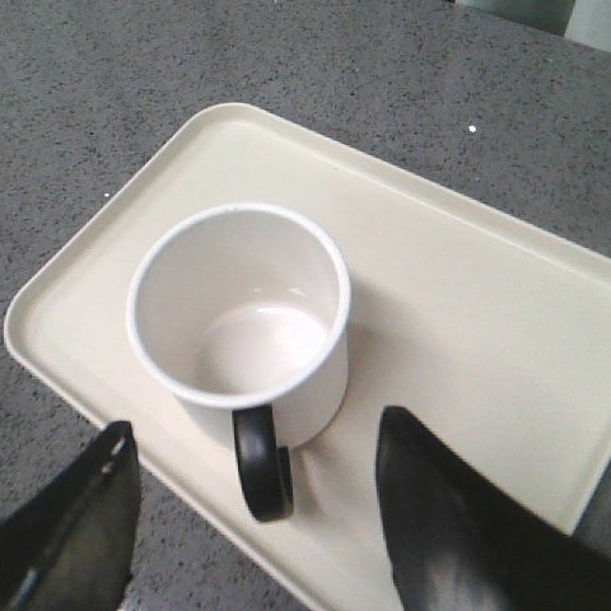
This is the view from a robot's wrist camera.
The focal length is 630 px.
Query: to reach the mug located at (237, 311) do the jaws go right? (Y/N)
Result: N
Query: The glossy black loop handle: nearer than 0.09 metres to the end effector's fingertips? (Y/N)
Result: N
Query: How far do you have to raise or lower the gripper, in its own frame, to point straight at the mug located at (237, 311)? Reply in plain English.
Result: It's 0.063 metres down in the gripper's frame.
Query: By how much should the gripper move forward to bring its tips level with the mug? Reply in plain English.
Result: The mug: 0.227 metres.
